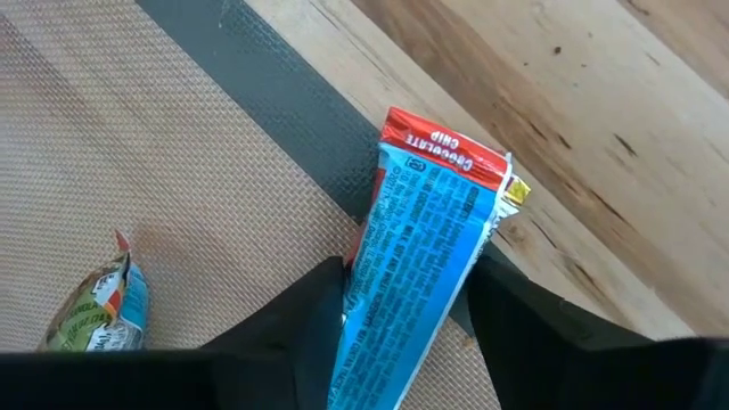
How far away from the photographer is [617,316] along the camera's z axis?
0.10 metres

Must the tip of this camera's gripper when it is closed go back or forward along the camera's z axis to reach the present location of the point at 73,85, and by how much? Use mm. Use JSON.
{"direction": "forward", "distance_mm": 21}

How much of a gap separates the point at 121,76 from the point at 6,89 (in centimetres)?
5.4

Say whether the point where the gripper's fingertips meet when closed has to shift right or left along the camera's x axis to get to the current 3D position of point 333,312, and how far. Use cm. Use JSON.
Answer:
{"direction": "left", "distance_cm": 2.0}

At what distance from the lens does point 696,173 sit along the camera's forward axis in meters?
0.09

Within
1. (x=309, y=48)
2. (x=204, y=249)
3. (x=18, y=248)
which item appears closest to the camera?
(x=309, y=48)

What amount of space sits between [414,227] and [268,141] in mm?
55

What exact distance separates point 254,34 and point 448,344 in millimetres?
109

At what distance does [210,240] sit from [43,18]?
0.321 ft

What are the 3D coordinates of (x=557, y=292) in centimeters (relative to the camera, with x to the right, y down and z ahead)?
(5.1, 2.3, 10.0)

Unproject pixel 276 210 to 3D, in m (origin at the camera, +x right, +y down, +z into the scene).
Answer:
(-0.030, 0.001, 0.118)

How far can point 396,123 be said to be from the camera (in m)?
0.09

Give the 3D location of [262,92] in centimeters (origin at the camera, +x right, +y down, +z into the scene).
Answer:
(-3.3, -3.5, 11.2)

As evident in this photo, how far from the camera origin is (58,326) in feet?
0.37

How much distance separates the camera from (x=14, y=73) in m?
0.14

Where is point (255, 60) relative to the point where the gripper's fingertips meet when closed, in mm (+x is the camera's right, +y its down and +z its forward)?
(-45, -62, 2)

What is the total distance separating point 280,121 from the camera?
0.368 feet

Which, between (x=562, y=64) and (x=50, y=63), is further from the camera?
(x=50, y=63)

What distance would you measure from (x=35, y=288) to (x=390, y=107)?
167 millimetres

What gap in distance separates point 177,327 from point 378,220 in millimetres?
95

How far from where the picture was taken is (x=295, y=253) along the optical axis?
11.9 cm

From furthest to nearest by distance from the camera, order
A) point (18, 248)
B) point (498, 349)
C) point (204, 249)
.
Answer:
point (18, 248) > point (204, 249) > point (498, 349)

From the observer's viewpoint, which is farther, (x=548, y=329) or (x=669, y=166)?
(x=669, y=166)

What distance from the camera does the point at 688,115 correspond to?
8.6cm

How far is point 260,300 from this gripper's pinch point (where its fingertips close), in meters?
0.05

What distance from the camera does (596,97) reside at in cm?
9.0

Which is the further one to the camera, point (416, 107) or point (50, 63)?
point (50, 63)
